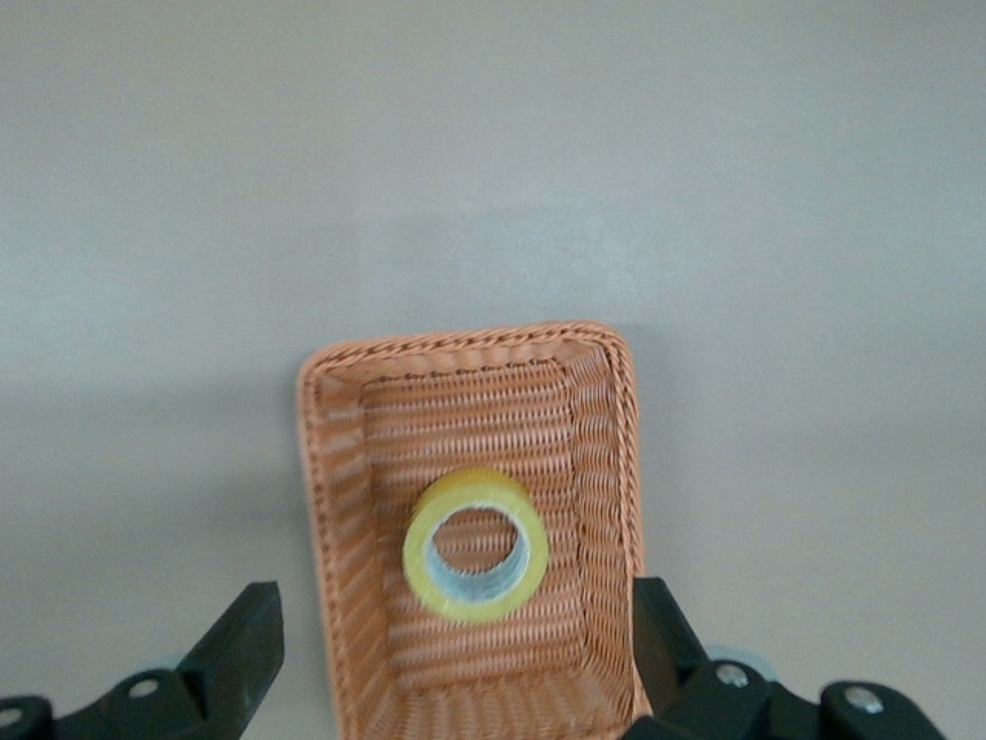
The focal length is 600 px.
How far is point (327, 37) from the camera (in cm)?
46.1
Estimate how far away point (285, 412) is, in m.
0.487
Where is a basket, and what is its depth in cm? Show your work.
Pixel: (529, 401)
Endpoints: (314, 540), (639, 528)
Size in the image = sqrt((639 - 314)^2 + (540 - 528)^2) = 325 px
Real size: about 24.5 cm
Distance from the camera = focal length * real size / size in the image = 600 * 24.5 / 325 = 45.2 cm
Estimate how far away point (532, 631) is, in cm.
51.8
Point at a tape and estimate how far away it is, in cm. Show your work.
Pixel: (464, 597)
Endpoints: (476, 469), (476, 620)
Size in the image = 620 - 469 = 151 px
Real size: about 11.7 cm
Distance from the camera = focal length * real size / size in the image = 600 * 11.7 / 151 = 46.5 cm
